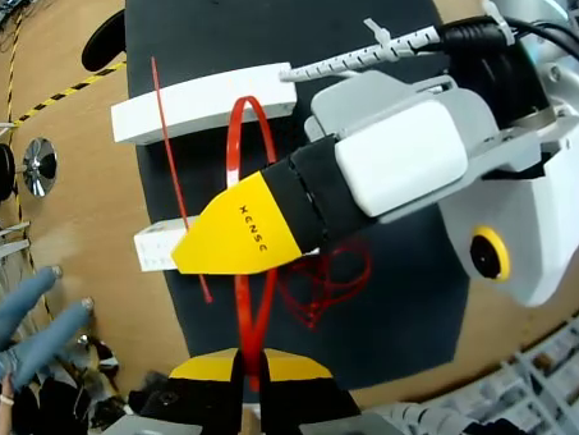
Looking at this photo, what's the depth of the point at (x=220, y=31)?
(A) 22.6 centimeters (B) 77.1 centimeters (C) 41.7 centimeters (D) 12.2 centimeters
(C) 41.7 centimeters
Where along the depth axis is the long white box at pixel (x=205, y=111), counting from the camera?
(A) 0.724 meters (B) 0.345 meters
(B) 0.345 meters
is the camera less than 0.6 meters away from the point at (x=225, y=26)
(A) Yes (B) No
(A) Yes
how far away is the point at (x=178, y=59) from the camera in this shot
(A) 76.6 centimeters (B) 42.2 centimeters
(B) 42.2 centimeters
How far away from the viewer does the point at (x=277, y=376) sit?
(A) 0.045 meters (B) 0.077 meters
(B) 0.077 meters
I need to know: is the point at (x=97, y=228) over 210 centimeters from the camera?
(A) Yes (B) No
(B) No
